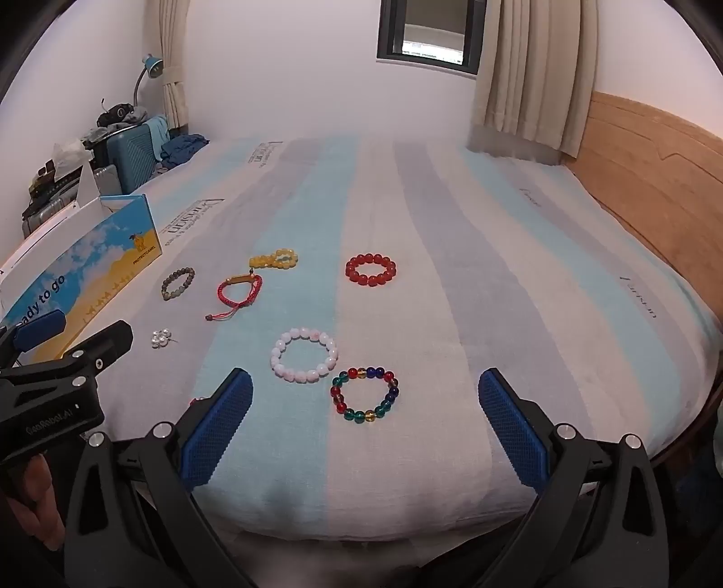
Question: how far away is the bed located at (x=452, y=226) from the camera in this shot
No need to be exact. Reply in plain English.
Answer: In camera coordinates, the bed located at (x=452, y=226) has a depth of 56 cm.

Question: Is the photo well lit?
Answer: Yes, the scene is fairly evenly lit, though the corners are darker.

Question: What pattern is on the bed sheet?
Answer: Wide blue, grey and cream stripes

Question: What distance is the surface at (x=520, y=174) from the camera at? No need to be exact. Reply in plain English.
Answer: Relative to the camera, the surface at (x=520, y=174) sits at a depth of 100 cm.

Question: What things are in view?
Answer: Bracelets, bed, curtains, window, box, suitcase, lamp, gripper

